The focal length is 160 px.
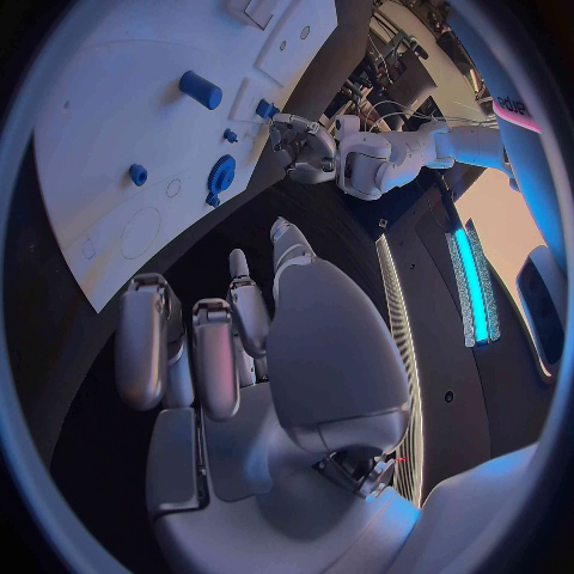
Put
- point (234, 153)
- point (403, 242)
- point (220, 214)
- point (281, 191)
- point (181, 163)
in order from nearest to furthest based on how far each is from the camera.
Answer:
point (181, 163), point (234, 153), point (220, 214), point (281, 191), point (403, 242)

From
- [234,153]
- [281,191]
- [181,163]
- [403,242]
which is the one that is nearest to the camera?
[181,163]

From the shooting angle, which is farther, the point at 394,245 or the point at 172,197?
the point at 394,245

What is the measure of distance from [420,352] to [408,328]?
0.902 ft

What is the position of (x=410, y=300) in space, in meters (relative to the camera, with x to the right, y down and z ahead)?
(1.419, 0.122, 1.455)

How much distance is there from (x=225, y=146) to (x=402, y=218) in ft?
9.555

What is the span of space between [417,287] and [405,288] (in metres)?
0.166

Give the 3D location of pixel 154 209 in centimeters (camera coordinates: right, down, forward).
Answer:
(-15.8, -7.7, 15.4)

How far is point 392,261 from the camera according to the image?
2.001 meters

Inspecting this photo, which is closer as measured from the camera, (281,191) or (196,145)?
(196,145)

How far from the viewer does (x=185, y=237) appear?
0.937ft

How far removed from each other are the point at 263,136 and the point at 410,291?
1965 mm

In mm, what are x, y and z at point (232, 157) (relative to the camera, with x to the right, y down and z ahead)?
(-90, -186, 246)

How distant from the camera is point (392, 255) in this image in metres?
2.040

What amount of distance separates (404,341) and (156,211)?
188.4 centimetres

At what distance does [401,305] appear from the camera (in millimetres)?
1563

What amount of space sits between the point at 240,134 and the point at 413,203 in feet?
9.747

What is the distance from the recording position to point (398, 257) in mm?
1906

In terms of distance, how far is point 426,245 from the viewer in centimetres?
150.8

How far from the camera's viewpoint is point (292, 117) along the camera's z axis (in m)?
0.207

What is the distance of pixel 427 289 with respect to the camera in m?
1.298

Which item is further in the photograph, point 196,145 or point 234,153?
point 234,153

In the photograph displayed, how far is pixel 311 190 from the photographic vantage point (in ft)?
6.215
